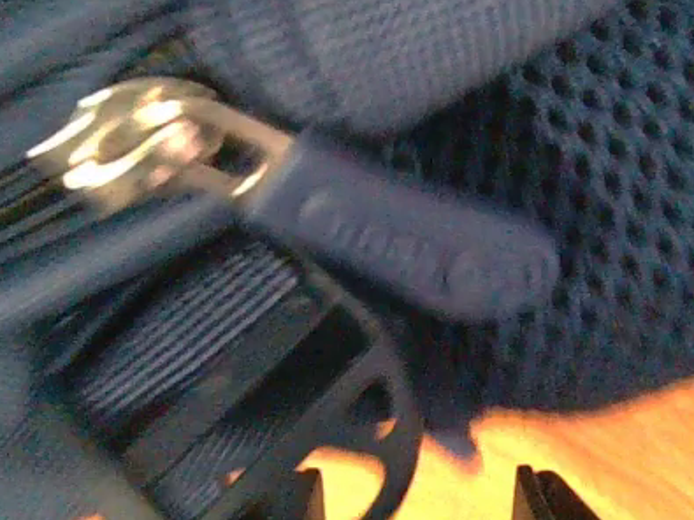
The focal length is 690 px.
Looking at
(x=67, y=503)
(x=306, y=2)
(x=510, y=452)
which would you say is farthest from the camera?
(x=510, y=452)

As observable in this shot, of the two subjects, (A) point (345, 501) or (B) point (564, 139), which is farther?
(A) point (345, 501)

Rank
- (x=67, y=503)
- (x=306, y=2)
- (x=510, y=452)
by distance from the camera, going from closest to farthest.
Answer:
(x=306, y=2)
(x=67, y=503)
(x=510, y=452)

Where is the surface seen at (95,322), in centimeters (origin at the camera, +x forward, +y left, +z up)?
(7.3, 2.5, -0.6)

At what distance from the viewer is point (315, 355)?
0.228 feet

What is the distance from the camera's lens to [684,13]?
2.63 inches

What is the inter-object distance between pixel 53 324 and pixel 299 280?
0.087 ft

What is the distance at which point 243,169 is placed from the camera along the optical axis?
2.27 inches

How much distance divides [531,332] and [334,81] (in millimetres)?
36

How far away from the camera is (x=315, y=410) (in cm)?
6.9

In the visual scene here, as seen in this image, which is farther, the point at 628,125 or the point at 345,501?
the point at 345,501

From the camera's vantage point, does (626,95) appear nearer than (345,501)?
Yes

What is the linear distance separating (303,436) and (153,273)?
22 mm

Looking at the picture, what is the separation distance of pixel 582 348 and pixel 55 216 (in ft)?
0.182

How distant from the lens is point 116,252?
6.5 centimetres

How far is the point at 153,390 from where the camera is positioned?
0.070 m

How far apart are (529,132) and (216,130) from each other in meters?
0.032

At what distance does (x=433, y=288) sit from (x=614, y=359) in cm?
2.7

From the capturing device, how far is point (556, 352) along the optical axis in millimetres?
76

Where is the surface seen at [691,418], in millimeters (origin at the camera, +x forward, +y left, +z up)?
(133, -70, -32)

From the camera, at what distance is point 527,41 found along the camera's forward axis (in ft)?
0.190

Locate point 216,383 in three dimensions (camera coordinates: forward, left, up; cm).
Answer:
(6.9, 1.3, -1.2)

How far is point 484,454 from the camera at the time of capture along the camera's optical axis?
5.44 inches
